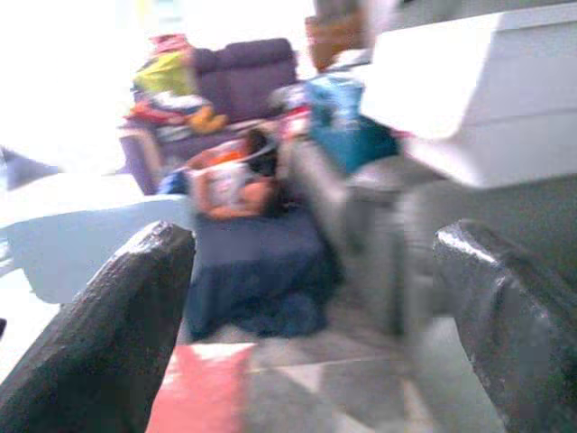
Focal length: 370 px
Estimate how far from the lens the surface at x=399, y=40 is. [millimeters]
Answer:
About 798 mm.
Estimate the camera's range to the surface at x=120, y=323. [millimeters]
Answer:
About 62 mm.
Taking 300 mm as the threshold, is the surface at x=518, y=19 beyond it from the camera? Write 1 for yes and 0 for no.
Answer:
1
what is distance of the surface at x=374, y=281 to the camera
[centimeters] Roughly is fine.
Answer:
About 100 cm.
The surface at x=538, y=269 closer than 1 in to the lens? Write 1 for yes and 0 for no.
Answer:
0
